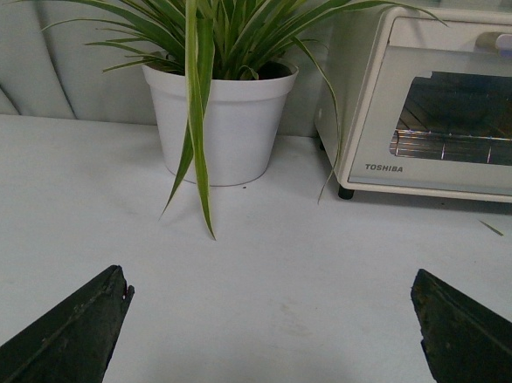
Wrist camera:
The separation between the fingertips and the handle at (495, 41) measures 31.3 cm.
